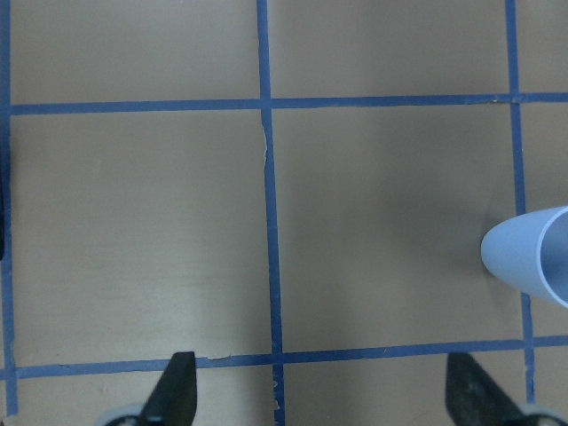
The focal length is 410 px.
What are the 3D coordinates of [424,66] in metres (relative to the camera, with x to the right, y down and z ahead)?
(0.133, -0.143, 0.397)

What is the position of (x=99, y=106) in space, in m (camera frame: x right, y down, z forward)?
(-0.172, -0.099, 0.379)

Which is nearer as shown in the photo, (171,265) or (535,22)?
(171,265)

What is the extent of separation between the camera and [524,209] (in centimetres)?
39.7

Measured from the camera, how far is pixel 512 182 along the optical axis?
397 millimetres

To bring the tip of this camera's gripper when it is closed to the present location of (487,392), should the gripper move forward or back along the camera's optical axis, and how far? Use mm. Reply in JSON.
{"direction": "back", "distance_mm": 43}

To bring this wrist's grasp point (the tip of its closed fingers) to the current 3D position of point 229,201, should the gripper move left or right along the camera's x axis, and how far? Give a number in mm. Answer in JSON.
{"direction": "left", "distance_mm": 65}

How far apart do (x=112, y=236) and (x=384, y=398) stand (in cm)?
29.3

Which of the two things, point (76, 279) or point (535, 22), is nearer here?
point (76, 279)

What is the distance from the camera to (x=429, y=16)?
0.398 meters

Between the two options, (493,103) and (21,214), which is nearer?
(21,214)

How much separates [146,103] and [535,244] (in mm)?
343

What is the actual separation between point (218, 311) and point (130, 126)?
7.44 inches

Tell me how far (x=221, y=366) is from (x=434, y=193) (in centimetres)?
25.7

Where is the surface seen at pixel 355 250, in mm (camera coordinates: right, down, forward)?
(65, 34, 387)

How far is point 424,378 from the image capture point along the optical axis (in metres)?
0.387

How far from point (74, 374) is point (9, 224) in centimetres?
14.7

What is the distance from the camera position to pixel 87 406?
36.9 cm

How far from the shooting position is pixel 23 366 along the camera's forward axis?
368mm

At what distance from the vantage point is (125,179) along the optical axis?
1.241 ft

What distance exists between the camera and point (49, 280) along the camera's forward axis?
372 millimetres

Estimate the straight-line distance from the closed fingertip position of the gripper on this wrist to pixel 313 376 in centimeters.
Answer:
24.0

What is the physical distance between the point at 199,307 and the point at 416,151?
0.252 metres

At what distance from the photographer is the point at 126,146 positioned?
1.245 ft

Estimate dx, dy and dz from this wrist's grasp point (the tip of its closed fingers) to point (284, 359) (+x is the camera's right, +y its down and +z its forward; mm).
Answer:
(-14, 77, 220)
